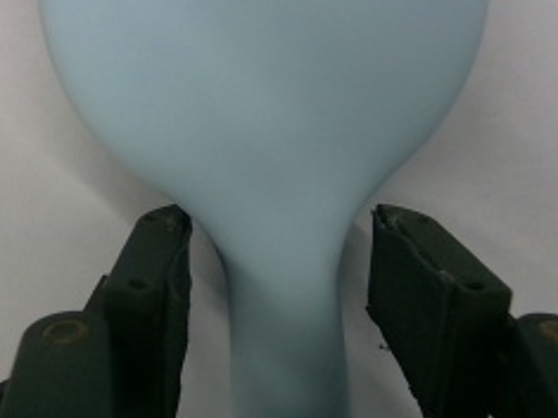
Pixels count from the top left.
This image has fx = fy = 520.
What is the depth value of the point at column 108, row 336?
=> From the viewpoint of this photo, the point at column 108, row 336 is 6.4 cm away.
How far from the point at column 338, row 74 is the point at column 108, row 336?
=> The segment joining the point at column 108, row 336 and the point at column 338, row 74 has a length of 4.5 cm.
From this vantage point, how far off is the point at column 504, row 390?
=> The point at column 504, row 390 sits 6.9 cm from the camera.
